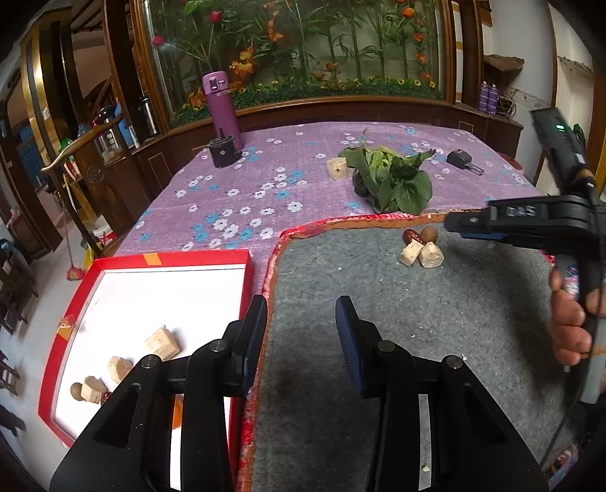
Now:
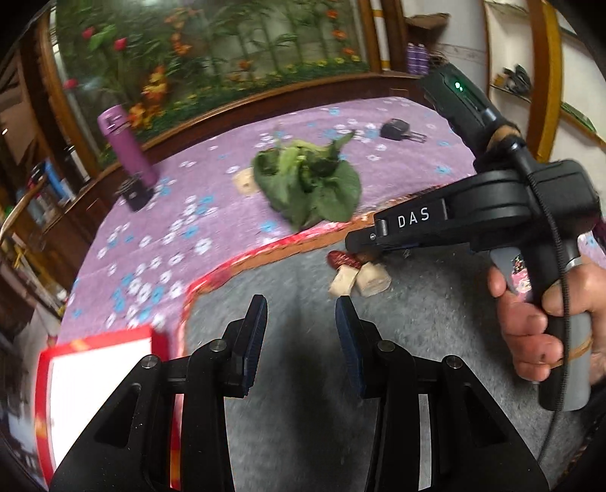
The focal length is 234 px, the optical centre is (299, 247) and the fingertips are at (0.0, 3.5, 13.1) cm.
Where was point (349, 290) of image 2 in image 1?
[414, 258]
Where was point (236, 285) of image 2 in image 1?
[328, 237]
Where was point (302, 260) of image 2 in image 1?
[381, 233]
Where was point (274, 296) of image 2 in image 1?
[358, 251]
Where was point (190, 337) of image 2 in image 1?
[282, 268]
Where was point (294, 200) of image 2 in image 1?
[382, 190]
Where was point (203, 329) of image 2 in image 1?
[296, 263]
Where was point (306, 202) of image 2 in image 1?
[390, 194]
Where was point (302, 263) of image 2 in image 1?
[381, 235]
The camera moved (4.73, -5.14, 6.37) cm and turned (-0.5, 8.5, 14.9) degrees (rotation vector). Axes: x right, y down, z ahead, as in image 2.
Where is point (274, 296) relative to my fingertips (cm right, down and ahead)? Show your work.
Match in image 1: (358, 251)
Lens distortion: small
With the camera's turn undone = (358, 251) rotated by (0.5, -8.5, -14.9) degrees = (321, 238)
Disparity in y = 238 - 296 = -58 px
Pixels from centre = 238 - 247 = -9 px
Depth = (focal length * move down - pixels from centre * move ahead) / disparity = (234 * (-5.14) - (-9) * 6.37) / (-58) = (-1202.76 - (-57.33)) / (-58) = -1145.43 / (-58) = 19.7 cm
Right of the camera = (x - centre x) * depth / focal length = (274 - 299) * 19.7 / 234 = -2.1 cm
Down from the camera = (y - centre y) * depth / focal length = (296 - 247) * 19.7 / 234 = 4.1 cm
Offset = (right, down, depth) - fingertips = (-2.1, 4.1, 19.7) - (0.0, 3.5, 13.1) = (-2.1, 0.6, 6.6) cm
Between the fingers? no
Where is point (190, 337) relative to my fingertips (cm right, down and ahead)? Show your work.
Match in image 1: (282, 268)
Lens distortion: too large to triangulate
Estimated depth: about 17.8 cm
Right of the camera: about -9.6 cm
Down from the camera: about 7.9 cm
Offset = (right, down, depth) - fingertips = (-9.6, 7.9, 17.8) - (0.0, 3.5, 13.1) = (-9.6, 4.4, 4.7) cm
Between the fingers? no
